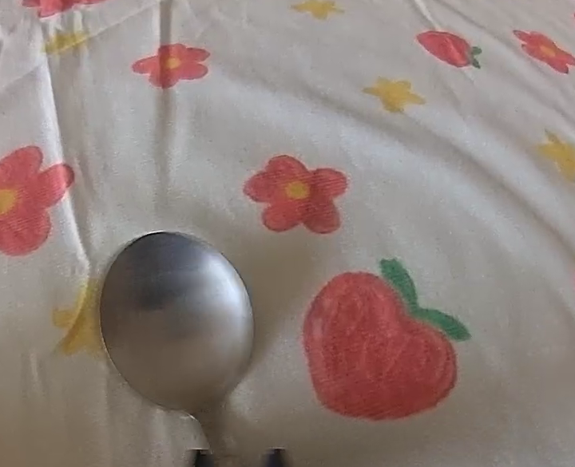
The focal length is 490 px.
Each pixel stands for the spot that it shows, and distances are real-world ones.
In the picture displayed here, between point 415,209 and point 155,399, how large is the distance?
0.11 metres

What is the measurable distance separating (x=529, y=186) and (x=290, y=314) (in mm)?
119

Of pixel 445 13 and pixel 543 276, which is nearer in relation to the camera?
pixel 543 276

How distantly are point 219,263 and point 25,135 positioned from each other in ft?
0.38

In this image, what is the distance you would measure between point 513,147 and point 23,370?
21.1 cm

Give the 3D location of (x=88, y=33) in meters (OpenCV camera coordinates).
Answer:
(-0.101, -0.112, 0.233)

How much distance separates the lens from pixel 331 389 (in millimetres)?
134

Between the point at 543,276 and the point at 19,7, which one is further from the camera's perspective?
the point at 19,7

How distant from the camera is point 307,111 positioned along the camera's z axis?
0.655ft

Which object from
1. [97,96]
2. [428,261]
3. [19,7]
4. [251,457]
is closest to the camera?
[251,457]

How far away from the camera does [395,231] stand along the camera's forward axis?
6.61 inches

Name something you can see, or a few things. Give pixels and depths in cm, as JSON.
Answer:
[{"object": "metal spoon", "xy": [177, 322], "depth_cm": 13.0}]

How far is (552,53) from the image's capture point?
0.26 m

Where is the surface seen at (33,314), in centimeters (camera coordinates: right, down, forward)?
(-8.1, 2.3, 14.0)

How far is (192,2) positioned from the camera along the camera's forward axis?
25.1 centimetres

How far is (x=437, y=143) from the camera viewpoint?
0.20m

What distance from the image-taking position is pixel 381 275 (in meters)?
0.16

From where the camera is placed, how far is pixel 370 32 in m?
0.24
